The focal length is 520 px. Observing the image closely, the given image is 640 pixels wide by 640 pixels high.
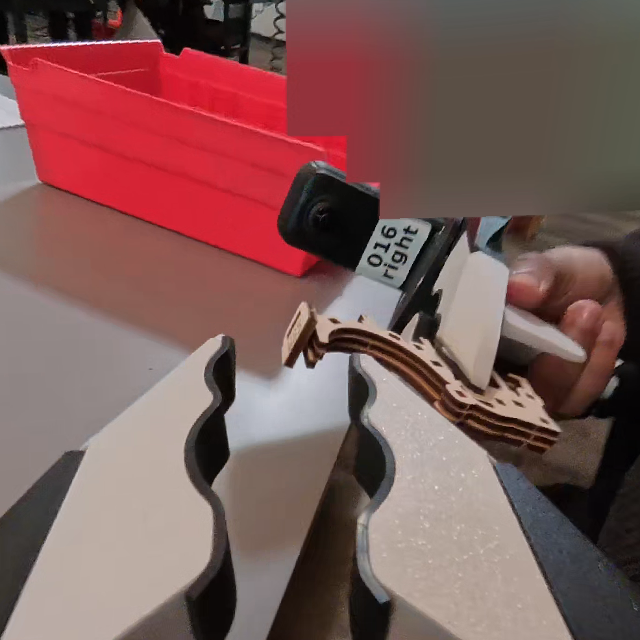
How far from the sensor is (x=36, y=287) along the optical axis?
1.156 ft

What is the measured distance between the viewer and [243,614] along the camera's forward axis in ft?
0.62

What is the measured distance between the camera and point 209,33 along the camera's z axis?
3684 mm

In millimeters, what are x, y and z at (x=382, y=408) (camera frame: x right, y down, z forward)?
(13, 19, 106)

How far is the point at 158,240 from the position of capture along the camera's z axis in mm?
447

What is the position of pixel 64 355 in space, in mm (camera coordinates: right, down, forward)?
(-149, 23, 299)

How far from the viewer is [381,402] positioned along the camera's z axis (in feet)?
0.35

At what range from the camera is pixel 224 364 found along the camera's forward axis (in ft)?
0.41

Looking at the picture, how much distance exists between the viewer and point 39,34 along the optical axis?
310.7 centimetres

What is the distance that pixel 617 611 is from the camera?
64 millimetres

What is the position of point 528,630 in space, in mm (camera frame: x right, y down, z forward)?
(26, 39, 61)

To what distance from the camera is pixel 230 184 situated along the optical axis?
41.5 cm
